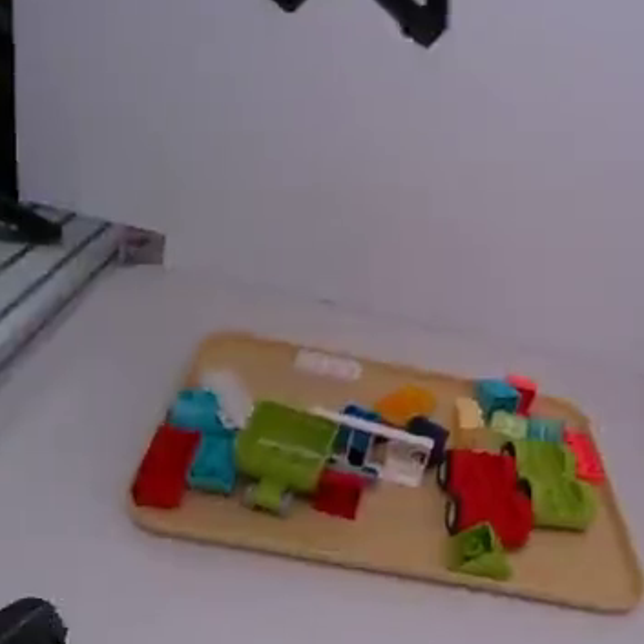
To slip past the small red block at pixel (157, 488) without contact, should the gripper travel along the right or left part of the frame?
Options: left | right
right

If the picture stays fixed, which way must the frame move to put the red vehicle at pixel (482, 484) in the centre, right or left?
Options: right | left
right

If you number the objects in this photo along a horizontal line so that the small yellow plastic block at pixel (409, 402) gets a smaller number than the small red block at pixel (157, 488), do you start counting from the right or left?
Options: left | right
right

